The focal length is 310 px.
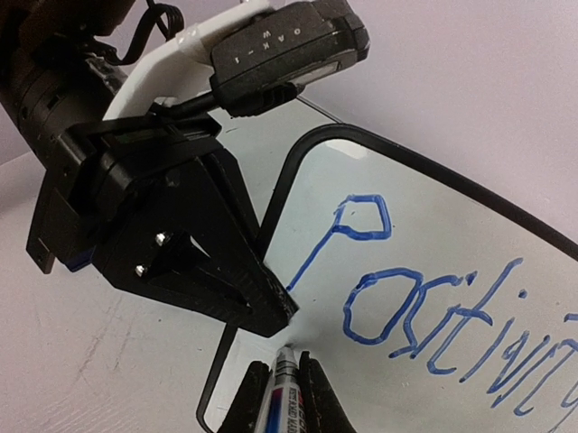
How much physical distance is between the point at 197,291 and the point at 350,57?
113 millimetres

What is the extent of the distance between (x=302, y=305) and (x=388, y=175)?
6.8cm

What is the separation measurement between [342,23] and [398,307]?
109 millimetres

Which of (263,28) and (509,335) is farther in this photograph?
(509,335)

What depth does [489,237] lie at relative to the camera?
0.102m

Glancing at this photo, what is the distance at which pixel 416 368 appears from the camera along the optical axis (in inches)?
4.93

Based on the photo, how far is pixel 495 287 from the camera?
0.346 feet

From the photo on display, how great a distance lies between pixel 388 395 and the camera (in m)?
0.134

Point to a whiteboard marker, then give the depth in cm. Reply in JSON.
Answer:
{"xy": [282, 397], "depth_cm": 7.2}

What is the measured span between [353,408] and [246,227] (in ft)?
0.366

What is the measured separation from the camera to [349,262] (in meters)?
0.124

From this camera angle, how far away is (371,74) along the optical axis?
1.667 ft

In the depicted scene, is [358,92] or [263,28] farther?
[358,92]

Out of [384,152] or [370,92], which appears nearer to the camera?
[384,152]

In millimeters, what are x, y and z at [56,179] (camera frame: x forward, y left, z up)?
(84, 75, 13)

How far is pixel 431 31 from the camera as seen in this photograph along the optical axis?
38.7cm

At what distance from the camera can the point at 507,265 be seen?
10.2cm

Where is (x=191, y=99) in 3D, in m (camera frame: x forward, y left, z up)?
(0.116, 0.037, 0.048)
